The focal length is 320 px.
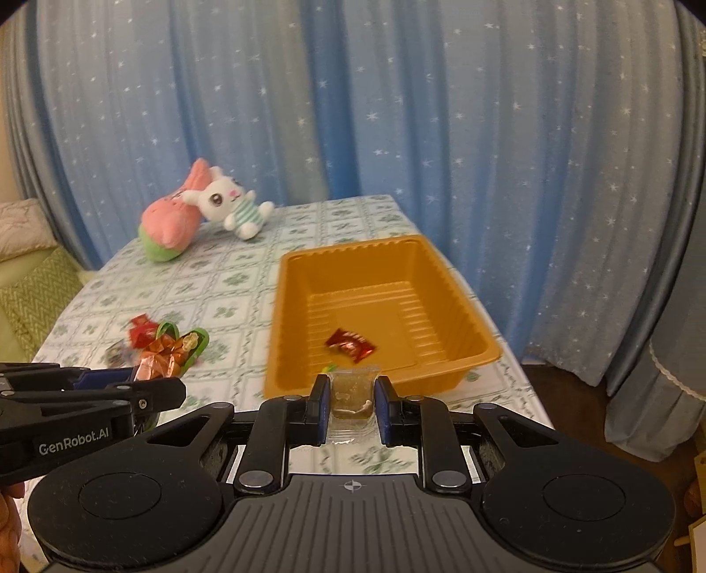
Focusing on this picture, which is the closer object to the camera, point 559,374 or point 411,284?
point 411,284

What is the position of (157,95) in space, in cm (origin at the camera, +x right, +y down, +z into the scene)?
(-62.2, -67.1, 76.3)

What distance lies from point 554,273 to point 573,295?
130mm

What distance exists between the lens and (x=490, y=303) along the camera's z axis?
102.1 cm

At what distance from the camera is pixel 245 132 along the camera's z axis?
827 mm

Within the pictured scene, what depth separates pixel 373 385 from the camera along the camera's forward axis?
0.126 m

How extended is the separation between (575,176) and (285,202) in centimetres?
87.8

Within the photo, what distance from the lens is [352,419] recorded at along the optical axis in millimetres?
120

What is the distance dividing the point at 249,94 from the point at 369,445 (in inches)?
36.28

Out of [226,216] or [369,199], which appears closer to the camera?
[226,216]

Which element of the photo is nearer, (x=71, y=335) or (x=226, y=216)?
(x=71, y=335)

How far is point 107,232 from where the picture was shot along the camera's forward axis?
44.59 inches

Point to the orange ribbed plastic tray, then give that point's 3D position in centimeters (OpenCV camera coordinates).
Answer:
[441,304], at (10.6, -0.1, 38.2)

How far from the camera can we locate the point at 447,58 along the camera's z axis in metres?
0.639

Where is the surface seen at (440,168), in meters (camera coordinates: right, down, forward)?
(0.246, -0.382, 0.843)

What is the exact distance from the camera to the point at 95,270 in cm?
123.3

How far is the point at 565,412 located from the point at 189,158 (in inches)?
64.81

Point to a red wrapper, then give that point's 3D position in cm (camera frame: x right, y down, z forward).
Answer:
(351, 345), at (-0.1, 4.5, 37.4)

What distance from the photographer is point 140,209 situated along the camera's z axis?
1.013 m
